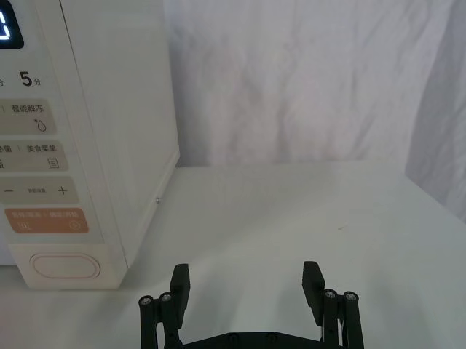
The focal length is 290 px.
Prompt: What length does the button have (centimeters)?
Response: 5.6 centimeters

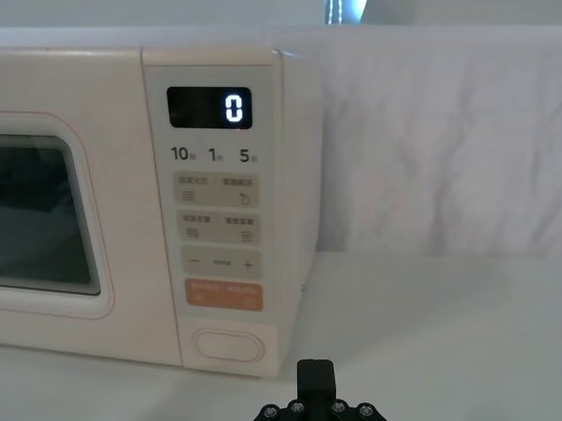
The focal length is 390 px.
Prompt: What length does the orange key have (centimeters)?
Response: 5.8 centimeters

